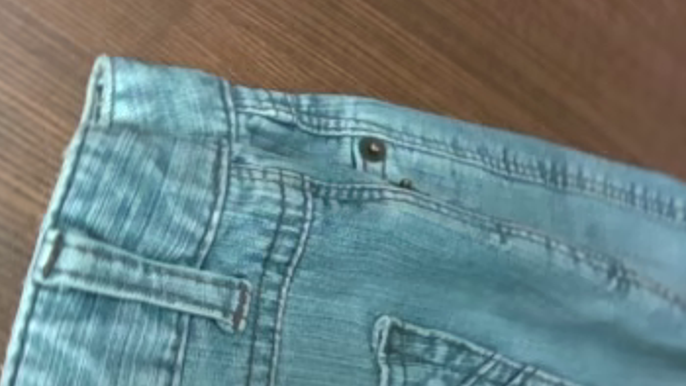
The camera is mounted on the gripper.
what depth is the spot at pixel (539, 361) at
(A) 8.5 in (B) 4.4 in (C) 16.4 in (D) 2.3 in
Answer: A
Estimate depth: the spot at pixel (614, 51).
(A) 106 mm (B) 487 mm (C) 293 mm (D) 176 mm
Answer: C
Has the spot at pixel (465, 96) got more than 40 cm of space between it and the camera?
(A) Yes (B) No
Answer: B
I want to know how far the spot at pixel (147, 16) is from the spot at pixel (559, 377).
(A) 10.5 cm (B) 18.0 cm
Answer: B
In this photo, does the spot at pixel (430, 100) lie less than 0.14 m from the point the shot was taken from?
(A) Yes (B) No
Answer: B
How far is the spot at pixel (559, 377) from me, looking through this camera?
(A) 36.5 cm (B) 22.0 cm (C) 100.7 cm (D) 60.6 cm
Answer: B
